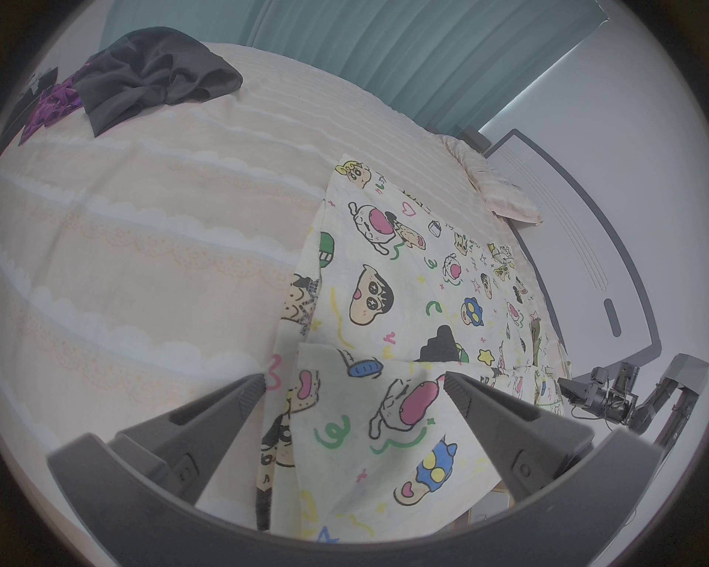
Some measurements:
Find the real distance, not the image one, between point <368, 323> and point <230, 220>. Round it.
0.12 metres.
Find the real distance, not the image one, between point <428, 125> and point <385, 225>. Round it.
1.63 metres.
Find the real distance, not the image one, between point <379, 109> and point <458, 131>. Round it.
1.12 metres.
Is point <458, 131> less than 0.7 metres away from where the picture was taken? Reply YES or NO.
NO.
From this vantage point, how far off is point <428, 125>? Round it.
1.17 metres.
What depth would a depth sensor at the camera report for point <259, 212>? Round it.
0.13 metres.
Tell me the distance from the camera to point <385, 225>. Round it.
0.18 metres.
